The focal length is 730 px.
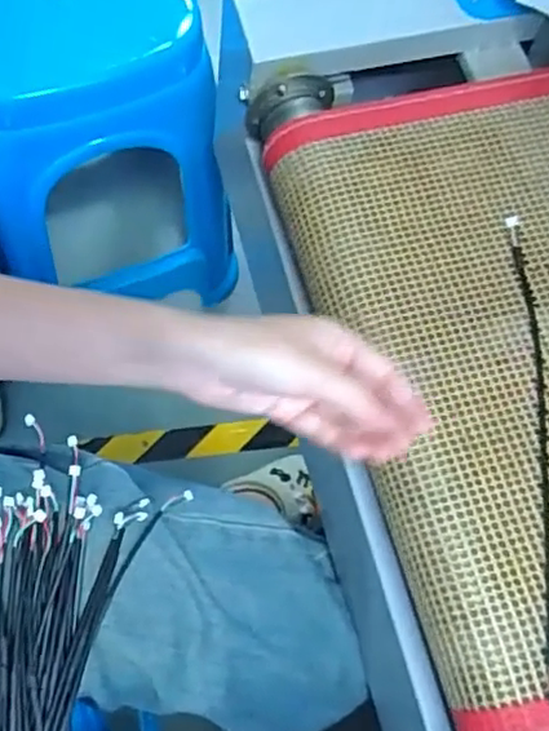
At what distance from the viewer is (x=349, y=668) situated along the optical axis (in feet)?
1.720

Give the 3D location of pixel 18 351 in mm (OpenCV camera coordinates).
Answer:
(-127, -7, 344)

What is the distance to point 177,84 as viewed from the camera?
73.5cm

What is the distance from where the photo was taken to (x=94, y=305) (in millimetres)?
356

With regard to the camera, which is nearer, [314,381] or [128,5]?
[314,381]

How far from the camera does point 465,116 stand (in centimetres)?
51.3

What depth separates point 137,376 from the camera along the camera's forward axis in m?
0.364

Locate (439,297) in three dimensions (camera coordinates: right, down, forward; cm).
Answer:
(10.1, -4.3, 47.9)

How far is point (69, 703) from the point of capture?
410 millimetres

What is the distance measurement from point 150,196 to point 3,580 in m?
0.767

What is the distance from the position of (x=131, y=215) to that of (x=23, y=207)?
29.8cm

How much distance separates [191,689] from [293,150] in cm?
36.3

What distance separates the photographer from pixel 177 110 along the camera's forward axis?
0.756m

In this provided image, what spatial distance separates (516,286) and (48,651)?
0.360 meters

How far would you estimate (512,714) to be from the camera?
0.375 metres

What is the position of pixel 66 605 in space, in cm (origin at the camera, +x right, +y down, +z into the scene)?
(-12.9, 14.7, 43.0)

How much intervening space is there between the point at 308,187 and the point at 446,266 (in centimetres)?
10.3

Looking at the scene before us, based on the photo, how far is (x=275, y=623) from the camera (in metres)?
0.499

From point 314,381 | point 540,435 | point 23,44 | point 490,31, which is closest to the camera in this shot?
point 314,381

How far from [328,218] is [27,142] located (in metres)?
0.375

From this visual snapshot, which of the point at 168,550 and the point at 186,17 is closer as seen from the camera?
the point at 168,550

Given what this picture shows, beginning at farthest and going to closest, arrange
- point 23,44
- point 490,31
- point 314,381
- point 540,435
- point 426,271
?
point 23,44
point 490,31
point 426,271
point 540,435
point 314,381

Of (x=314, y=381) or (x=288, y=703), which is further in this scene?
(x=288, y=703)
